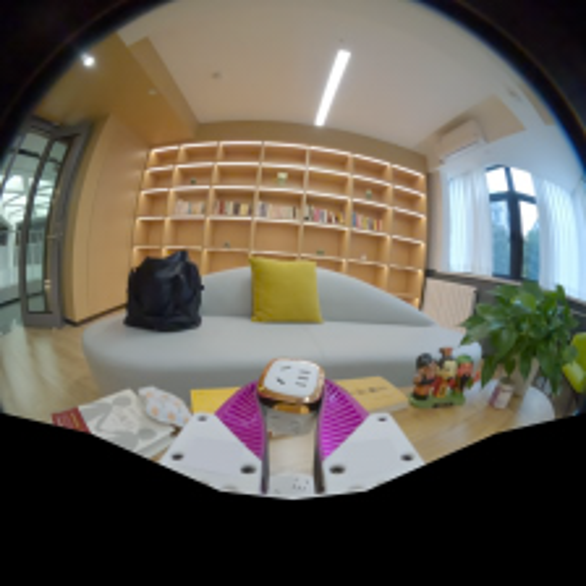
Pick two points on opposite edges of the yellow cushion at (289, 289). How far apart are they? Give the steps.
Physical size ≈ 34.0 cm
Edge pixels: (255, 289), (315, 289)
Size in the image = 315 - 255 = 60 px
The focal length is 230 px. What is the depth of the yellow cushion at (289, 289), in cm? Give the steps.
Depth = focal length · physical size / size in the image = 230 · 34.0 / 60 = 130.3 cm
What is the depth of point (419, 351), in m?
0.911
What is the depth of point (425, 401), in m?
0.421
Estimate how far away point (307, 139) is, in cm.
234.7
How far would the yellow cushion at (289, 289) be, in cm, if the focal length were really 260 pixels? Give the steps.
Depth = focal length · physical size / size in the image = 260 · 34.0 / 60 = 147.3 cm
